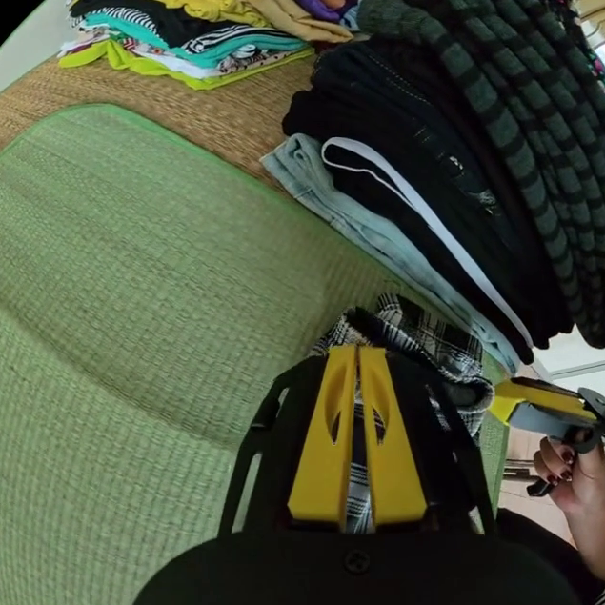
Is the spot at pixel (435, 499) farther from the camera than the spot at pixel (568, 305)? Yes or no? No
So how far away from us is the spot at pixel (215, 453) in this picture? Approximately 15.3 cm
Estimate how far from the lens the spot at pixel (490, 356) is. Approximately 28.5 cm
